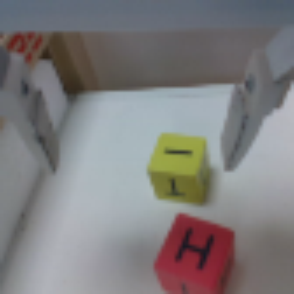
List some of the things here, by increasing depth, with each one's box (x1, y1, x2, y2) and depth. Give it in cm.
1. red cube: [154, 214, 234, 294]; 20.1 cm
2. yellow cube: [147, 133, 210, 203]; 23.9 cm

